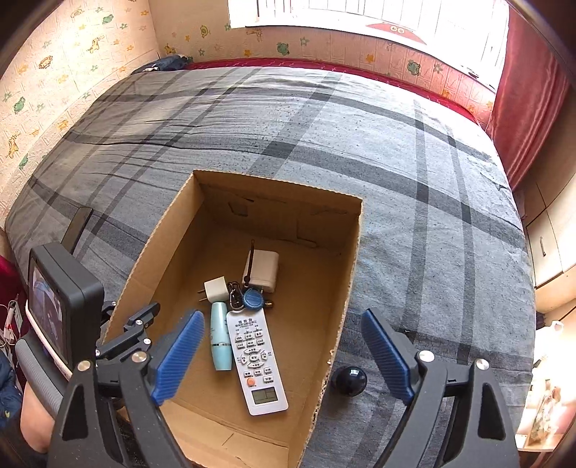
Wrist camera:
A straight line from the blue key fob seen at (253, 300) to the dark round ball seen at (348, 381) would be 0.148 metres long.
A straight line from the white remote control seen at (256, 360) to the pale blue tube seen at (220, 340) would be 0.050 metres long.
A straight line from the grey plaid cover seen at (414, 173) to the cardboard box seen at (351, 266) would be 0.346 metres long.
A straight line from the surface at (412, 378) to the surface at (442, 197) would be 0.446 metres long.
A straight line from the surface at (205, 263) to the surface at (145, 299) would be 0.119 metres long.
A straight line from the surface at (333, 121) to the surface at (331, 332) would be 0.502 metres long.
